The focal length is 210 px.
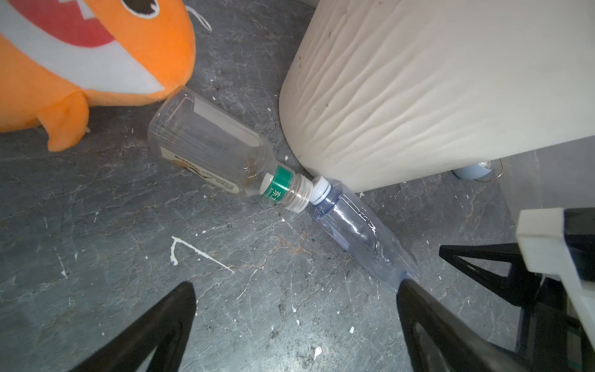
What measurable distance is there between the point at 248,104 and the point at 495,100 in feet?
0.809

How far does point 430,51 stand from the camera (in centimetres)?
11.9

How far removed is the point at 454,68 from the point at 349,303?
0.849ft

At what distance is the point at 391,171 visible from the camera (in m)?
0.214

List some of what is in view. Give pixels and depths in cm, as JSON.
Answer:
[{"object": "plush", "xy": [168, 48], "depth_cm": 16.6}, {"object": "ribbed bin", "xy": [419, 96], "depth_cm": 13.8}]

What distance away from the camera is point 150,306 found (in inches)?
7.15

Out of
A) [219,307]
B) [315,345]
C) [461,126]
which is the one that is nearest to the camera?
[461,126]

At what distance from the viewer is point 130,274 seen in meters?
0.182

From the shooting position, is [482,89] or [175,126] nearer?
[482,89]

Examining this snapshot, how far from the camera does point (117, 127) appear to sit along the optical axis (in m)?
0.207

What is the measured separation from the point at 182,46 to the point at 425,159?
0.744 feet

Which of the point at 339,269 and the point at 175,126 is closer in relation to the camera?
the point at 175,126

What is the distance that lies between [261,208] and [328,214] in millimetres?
80

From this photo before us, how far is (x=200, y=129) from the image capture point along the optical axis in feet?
0.606

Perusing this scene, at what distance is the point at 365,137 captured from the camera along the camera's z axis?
0.188m

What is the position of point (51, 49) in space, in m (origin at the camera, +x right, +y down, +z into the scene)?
(-0.161, -0.077, 0.136)

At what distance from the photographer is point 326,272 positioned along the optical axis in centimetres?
26.4

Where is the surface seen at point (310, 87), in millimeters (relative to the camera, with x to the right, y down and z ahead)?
(13, -83, 212)
